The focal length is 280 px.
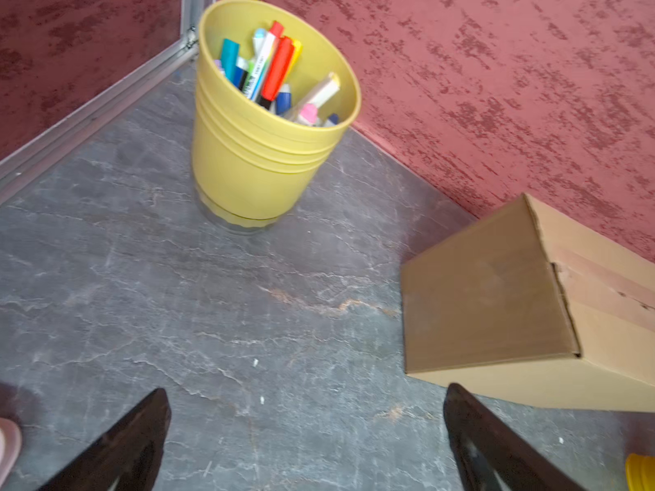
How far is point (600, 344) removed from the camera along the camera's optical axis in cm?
20.5

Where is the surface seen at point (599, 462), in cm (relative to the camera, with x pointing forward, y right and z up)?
(41.3, 37.2, -27.9)

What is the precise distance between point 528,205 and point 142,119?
38.7 centimetres

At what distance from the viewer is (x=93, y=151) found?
25.0cm

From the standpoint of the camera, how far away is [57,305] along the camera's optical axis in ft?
0.638

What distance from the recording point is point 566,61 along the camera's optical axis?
0.352 metres

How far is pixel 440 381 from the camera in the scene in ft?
1.038

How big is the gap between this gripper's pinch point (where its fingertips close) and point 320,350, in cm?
19.5

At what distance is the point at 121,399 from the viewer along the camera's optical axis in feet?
0.631

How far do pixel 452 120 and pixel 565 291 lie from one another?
0.310m

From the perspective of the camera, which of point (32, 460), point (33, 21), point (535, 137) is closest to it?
point (32, 460)

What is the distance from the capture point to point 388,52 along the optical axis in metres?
0.395

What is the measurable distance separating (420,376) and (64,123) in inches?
18.93

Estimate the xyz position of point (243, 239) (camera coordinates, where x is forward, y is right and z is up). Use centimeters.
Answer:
(28.9, -9.1, 0.6)

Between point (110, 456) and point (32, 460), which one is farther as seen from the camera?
point (32, 460)

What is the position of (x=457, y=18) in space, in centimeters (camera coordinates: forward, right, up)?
(34.8, 15.6, 25.9)

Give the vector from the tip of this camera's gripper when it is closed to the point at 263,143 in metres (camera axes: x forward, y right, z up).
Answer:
(0.080, -0.034, 0.111)

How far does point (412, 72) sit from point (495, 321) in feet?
1.097

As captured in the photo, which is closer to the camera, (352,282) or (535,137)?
(352,282)

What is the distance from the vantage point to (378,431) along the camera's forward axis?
277mm

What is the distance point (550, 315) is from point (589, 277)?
0.062m

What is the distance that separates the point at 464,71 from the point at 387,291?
0.974ft

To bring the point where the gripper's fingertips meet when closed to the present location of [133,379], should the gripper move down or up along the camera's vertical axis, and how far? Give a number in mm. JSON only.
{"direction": "down", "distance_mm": 45}

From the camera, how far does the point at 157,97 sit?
0.307m

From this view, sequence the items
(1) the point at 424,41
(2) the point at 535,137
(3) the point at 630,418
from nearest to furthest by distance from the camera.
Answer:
(1) the point at 424,41
(2) the point at 535,137
(3) the point at 630,418

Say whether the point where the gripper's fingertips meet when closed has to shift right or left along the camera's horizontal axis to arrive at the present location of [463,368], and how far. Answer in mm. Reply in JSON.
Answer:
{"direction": "right", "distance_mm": 129}

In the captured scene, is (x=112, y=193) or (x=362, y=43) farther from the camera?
(x=362, y=43)
